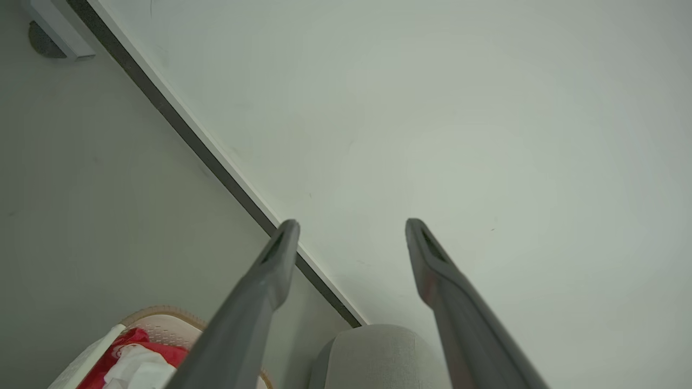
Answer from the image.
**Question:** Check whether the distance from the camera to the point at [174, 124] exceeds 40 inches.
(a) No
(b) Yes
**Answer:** a

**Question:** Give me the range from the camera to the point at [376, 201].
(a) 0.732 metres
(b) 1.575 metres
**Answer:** a

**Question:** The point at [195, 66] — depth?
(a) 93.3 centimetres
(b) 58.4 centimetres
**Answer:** b

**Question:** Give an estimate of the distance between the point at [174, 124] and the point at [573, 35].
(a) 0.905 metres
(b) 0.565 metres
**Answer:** a

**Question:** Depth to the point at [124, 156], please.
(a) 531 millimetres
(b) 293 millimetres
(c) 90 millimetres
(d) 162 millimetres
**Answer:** a

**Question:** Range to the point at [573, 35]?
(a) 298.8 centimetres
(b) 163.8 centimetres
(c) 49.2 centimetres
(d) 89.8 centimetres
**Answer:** c

